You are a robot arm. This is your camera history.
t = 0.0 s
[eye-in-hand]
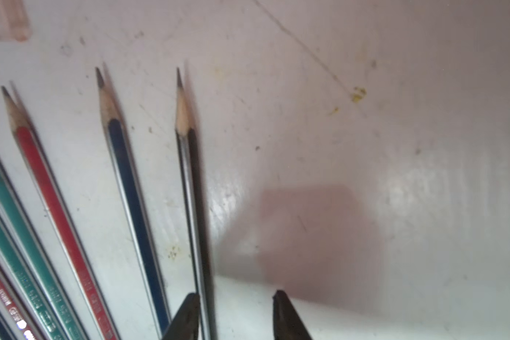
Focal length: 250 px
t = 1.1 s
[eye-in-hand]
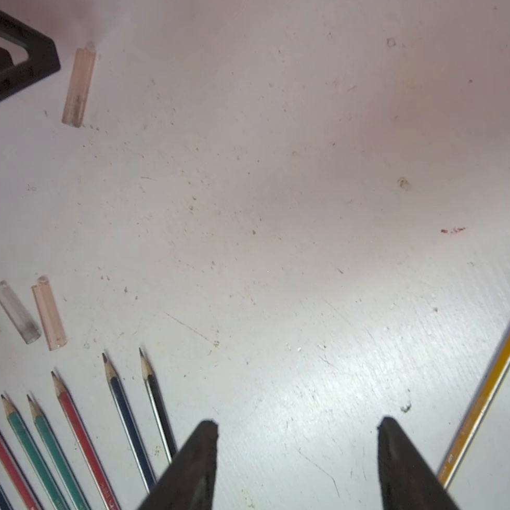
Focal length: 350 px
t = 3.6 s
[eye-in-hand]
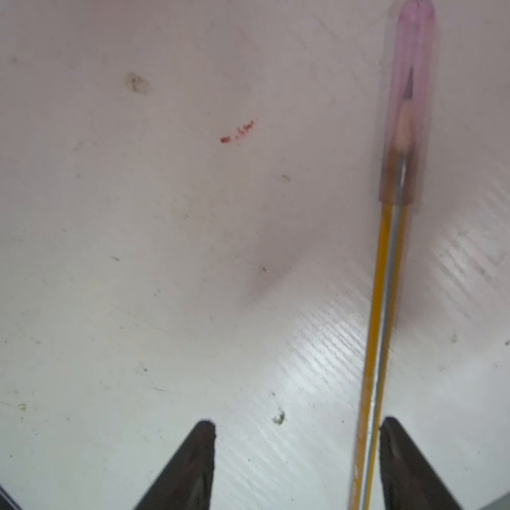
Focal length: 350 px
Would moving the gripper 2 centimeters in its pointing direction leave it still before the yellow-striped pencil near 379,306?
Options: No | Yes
Yes
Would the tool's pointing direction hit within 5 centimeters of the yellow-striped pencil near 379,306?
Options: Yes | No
Yes
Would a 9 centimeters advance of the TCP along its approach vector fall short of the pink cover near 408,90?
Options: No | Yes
No
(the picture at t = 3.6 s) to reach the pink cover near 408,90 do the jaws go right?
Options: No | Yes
Yes
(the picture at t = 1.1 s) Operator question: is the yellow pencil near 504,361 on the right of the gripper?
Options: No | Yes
Yes
